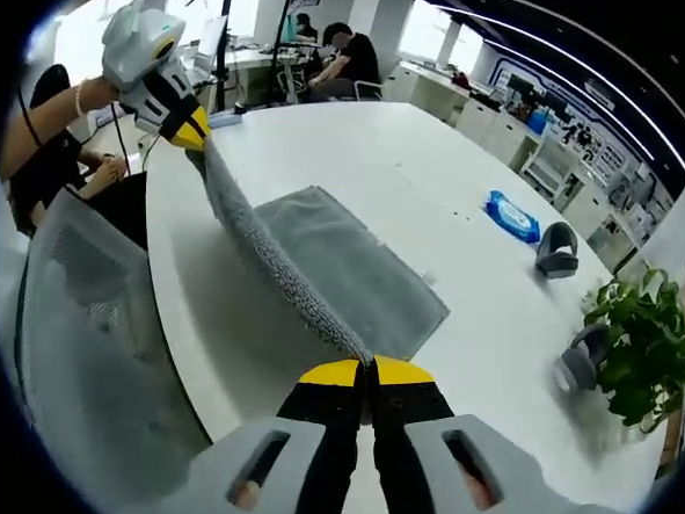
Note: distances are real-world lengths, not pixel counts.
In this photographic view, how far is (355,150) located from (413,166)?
16.1cm

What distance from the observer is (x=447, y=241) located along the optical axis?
0.44 metres

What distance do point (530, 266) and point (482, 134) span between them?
245.0cm

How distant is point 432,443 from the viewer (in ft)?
0.15

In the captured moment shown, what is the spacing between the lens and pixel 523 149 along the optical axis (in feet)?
6.25

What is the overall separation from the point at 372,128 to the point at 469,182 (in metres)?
0.36

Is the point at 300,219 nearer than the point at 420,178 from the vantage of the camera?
Yes

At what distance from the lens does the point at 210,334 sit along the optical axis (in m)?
0.27

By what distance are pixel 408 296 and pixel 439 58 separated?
622.5cm

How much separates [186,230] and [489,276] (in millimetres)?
559

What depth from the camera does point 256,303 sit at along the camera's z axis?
1.011 ft

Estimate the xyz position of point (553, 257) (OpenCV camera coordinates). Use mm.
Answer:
(448, 5, 380)

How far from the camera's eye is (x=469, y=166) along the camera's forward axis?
70.2cm

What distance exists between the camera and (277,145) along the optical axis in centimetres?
56.1

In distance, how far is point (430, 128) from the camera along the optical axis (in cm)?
86.8

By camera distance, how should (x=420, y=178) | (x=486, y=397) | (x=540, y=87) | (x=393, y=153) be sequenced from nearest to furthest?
1. (x=486, y=397)
2. (x=420, y=178)
3. (x=393, y=153)
4. (x=540, y=87)

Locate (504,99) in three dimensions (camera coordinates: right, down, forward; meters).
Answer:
(2.630, -2.601, 2.745)

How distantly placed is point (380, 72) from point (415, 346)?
2.52m

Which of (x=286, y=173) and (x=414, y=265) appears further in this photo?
(x=286, y=173)

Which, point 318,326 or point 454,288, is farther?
point 454,288

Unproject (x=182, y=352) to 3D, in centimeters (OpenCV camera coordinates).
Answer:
(-20.4, 12.1, 24.5)

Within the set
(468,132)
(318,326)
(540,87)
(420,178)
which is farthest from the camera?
(540,87)

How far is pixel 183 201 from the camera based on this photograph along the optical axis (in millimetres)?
397
